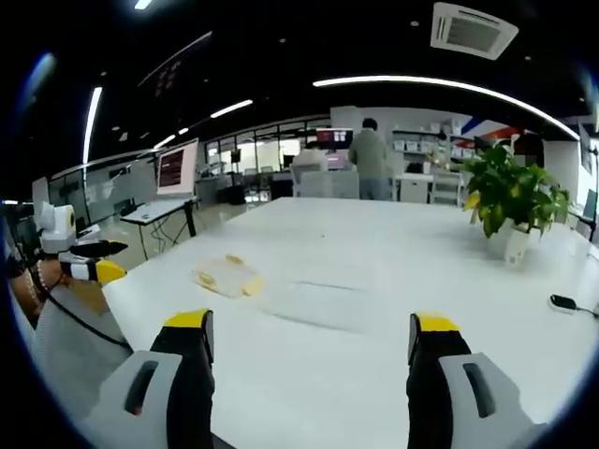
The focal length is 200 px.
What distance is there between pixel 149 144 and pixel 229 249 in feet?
22.25

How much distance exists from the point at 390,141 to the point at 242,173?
427.4cm

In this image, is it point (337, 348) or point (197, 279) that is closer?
point (337, 348)

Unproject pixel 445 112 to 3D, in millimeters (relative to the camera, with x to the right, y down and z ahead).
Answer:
(3892, -3265, 3907)

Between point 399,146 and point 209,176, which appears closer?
point 399,146

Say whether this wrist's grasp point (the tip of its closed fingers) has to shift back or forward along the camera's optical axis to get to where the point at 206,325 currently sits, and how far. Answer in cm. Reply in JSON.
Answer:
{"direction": "back", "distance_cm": 4.5}

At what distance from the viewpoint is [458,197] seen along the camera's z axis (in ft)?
7.62

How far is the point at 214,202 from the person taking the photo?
509.0 centimetres

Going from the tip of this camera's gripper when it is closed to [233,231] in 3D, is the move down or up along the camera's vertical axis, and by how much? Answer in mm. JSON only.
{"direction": "up", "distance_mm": 41}

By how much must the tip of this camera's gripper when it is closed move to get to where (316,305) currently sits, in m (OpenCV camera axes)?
(0.006, 0.085, 0.214)

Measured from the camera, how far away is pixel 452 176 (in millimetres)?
2309

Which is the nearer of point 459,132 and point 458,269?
point 458,269

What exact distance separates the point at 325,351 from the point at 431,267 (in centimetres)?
33.2

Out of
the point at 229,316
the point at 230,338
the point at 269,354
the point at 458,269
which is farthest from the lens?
the point at 458,269

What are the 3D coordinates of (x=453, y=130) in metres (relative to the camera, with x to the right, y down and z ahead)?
(4.087, -2.732, 3.948)

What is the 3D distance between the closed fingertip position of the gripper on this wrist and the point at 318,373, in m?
0.15

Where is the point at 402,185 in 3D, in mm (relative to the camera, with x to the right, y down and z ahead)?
(1420, -629, 2678)

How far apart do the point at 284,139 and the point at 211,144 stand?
7.873 feet

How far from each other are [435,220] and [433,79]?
3.90 meters

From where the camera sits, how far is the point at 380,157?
91.51 inches

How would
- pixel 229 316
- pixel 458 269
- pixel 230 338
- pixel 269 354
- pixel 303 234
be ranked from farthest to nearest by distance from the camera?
pixel 303 234 → pixel 458 269 → pixel 229 316 → pixel 230 338 → pixel 269 354

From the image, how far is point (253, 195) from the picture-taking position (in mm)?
5257

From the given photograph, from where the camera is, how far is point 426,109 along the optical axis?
4127 millimetres

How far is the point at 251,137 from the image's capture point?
5499 mm

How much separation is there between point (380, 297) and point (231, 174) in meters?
5.64

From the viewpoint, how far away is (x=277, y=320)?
0.31 metres

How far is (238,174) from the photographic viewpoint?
5269 millimetres
